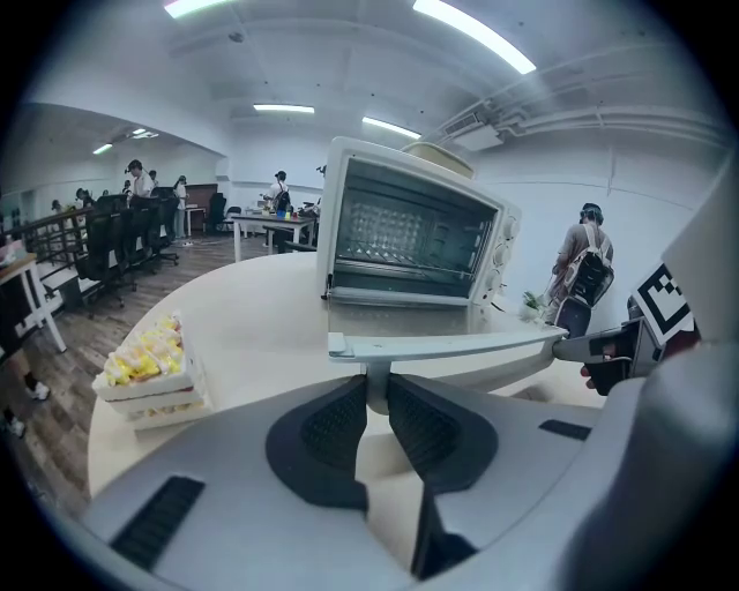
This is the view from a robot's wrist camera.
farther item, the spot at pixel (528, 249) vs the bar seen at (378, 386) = spot at pixel (528, 249)
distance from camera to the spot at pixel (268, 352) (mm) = 188
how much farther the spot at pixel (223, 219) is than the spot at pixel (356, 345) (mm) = 3276
